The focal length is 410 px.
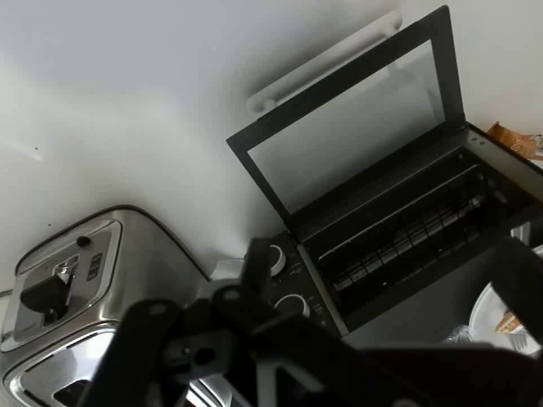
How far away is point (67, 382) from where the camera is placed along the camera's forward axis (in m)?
0.404

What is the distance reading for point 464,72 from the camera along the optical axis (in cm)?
51.0

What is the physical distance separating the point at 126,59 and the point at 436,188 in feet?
1.277

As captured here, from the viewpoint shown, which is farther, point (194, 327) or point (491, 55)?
point (491, 55)

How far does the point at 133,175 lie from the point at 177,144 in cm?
6.3

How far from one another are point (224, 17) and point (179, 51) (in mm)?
57

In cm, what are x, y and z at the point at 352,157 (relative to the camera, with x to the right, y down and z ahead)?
(10.8, -6.1, 54.7)

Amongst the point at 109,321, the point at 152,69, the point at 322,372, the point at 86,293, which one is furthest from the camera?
the point at 152,69

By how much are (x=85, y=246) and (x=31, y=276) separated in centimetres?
6.2

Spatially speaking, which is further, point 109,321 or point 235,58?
point 235,58

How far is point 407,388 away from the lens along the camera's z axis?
0.234 ft

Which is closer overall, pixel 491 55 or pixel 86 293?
pixel 86 293

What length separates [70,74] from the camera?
42.5cm

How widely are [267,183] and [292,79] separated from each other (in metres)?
0.124

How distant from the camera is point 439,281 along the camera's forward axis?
1.387 feet

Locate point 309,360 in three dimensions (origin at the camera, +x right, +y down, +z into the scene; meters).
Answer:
(0.008, 0.032, 0.083)

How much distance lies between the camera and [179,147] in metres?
0.485

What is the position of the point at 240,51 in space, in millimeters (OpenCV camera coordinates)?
(-32, -161, 443)

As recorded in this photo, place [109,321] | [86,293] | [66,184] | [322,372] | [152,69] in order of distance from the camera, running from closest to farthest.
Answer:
[322,372] → [109,321] → [86,293] → [152,69] → [66,184]

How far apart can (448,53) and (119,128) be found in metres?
0.378

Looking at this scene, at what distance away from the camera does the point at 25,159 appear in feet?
1.505

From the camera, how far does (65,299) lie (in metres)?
0.411

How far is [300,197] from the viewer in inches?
21.99
